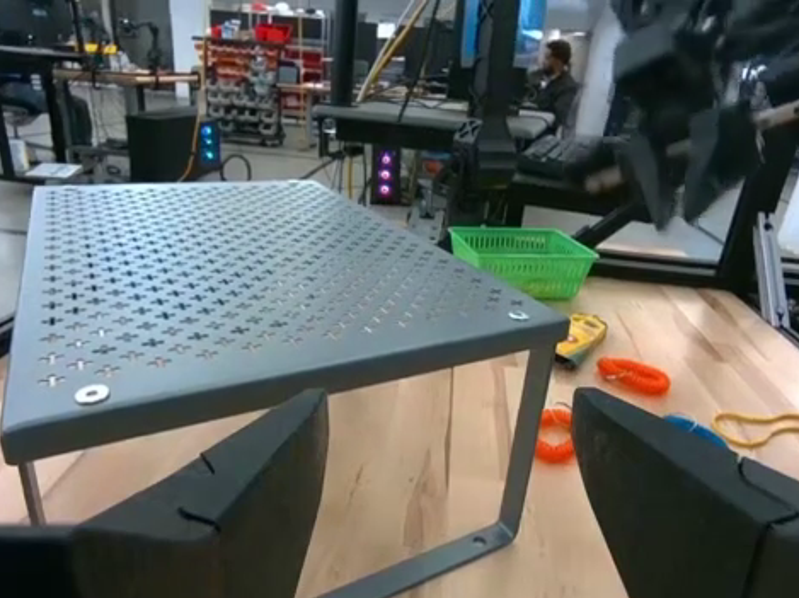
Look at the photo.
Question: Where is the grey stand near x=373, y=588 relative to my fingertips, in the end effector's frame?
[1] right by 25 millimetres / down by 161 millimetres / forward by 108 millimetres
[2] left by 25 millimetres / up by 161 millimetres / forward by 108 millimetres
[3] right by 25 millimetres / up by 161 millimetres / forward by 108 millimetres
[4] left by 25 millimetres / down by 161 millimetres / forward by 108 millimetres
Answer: 4

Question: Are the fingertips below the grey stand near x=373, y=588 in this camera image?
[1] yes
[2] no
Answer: 2

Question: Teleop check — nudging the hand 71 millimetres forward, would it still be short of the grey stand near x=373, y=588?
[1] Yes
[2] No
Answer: 1

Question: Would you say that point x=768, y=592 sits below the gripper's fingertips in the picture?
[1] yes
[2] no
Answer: 1

